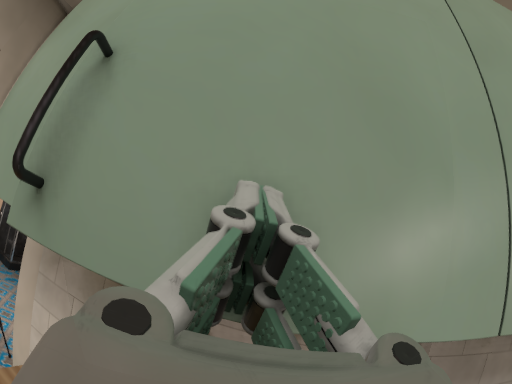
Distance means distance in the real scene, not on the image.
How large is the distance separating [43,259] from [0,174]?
0.428m

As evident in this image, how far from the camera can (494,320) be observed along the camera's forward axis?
0.140 m

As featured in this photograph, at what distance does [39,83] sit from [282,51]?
1.652ft

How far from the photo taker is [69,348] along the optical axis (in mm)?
22

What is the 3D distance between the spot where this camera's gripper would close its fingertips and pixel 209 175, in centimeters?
5.8

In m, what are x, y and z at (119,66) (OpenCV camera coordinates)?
(-0.127, -0.117, 0.190)

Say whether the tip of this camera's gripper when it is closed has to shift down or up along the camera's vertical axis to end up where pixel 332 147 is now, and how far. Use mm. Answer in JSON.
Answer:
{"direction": "up", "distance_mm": 56}

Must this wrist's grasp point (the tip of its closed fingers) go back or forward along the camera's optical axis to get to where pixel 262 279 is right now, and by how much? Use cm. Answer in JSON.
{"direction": "back", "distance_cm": 2.1}

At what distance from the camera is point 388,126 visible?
0.606 feet

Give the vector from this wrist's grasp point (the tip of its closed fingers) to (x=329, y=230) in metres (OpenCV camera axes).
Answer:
(0.052, 0.001, 0.032)

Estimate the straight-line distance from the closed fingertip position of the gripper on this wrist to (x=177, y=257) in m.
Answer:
0.053

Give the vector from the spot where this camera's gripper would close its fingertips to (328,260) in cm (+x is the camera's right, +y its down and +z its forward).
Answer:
(5.1, 2.0, 2.6)

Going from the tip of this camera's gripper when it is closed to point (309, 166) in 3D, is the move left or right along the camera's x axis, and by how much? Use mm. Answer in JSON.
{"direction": "right", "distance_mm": 41}

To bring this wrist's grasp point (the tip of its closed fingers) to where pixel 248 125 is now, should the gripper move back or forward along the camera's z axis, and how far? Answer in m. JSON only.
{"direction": "forward", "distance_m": 0.050}

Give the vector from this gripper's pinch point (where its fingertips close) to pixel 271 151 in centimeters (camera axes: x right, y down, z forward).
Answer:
(1.5, -5.2, 4.5)

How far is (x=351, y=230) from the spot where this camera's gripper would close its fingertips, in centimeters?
7.6

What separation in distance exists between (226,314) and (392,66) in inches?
10.38

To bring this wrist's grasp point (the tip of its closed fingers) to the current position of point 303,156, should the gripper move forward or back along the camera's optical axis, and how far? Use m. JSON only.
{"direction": "forward", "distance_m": 0.045}

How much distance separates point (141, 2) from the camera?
8.73 inches

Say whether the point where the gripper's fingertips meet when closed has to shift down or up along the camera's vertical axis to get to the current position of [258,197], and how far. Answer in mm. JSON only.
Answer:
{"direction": "up", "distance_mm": 21}
